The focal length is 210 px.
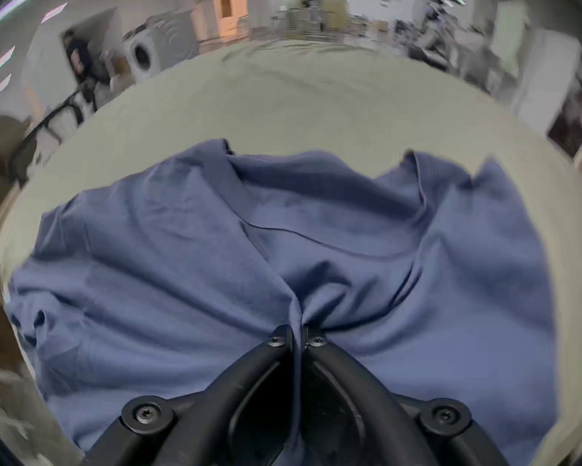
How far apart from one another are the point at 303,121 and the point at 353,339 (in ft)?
0.645

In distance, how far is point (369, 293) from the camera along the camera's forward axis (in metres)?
0.111

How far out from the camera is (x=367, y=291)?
11.1 centimetres

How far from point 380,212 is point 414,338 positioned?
86 mm

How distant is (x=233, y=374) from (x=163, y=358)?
0.243 feet

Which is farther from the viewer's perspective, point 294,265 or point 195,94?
point 195,94

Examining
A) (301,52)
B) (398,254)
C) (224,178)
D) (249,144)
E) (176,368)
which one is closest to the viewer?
(176,368)

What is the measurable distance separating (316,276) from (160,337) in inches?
4.13

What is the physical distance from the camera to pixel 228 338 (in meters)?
0.108

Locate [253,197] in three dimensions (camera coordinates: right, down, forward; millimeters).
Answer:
(-27, -25, 149)

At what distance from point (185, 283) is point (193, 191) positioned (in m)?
0.067

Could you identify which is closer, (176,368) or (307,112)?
(176,368)

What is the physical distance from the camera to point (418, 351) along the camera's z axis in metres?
0.097

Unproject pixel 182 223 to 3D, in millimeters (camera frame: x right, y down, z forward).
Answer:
(-76, -7, 136)

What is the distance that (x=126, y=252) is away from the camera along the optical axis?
0.411 ft

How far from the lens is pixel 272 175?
14.5cm

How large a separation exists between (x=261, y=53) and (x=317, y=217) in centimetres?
55.5

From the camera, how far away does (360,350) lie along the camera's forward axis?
0.102m

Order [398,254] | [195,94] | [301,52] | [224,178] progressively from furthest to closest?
[301,52], [195,94], [224,178], [398,254]

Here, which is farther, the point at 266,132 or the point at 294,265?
the point at 266,132

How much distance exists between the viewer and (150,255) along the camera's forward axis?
0.126 meters

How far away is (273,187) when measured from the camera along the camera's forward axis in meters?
0.149

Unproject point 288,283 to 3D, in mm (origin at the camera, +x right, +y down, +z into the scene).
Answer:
(-1, 27, 114)
